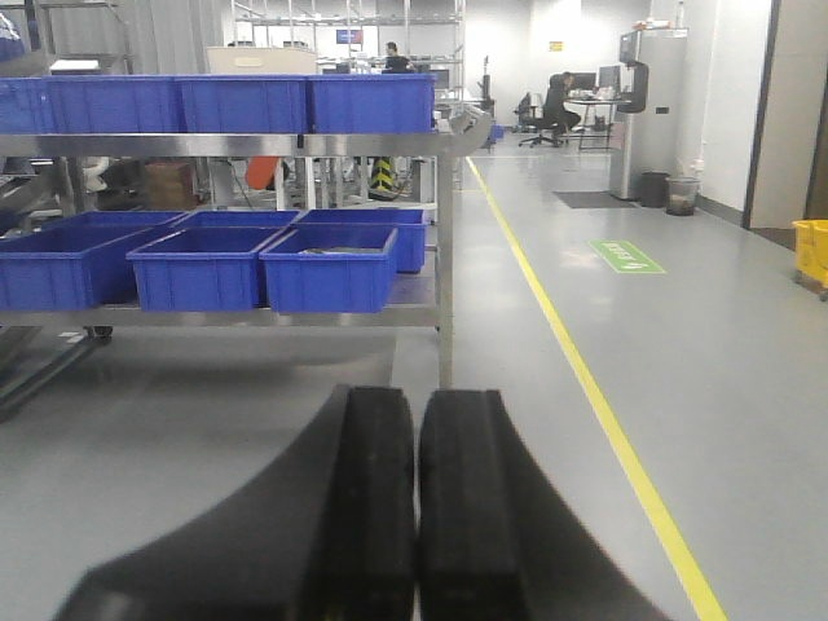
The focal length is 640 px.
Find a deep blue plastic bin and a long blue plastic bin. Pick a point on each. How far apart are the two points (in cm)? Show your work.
Deep blue plastic bin: at (223, 104), depth ≈ 176.0 cm
Long blue plastic bin: at (308, 281), depth ≈ 172.6 cm
Offset in the image plane ≈ 54.1 cm
Depth offset = 176.0 − 172.6 = 3.4 cm
Total distance = √(offset in the image plane² + depth offset²) = √(54.1² + 3.4²) = 54.2 cm
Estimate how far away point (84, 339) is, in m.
2.585
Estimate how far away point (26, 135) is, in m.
1.708
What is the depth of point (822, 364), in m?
2.296
